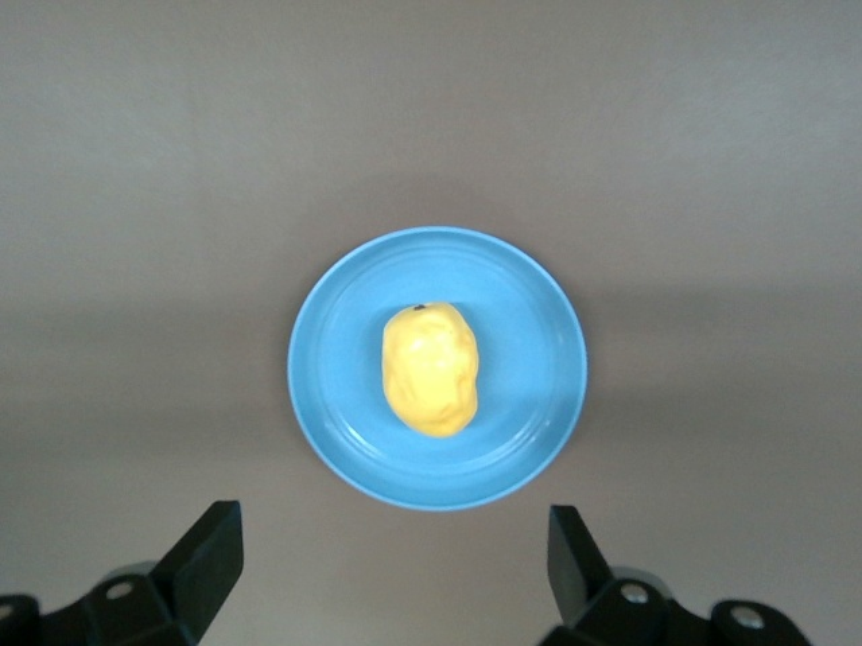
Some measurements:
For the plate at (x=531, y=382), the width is 20 cm.
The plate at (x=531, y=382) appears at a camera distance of 37 cm.
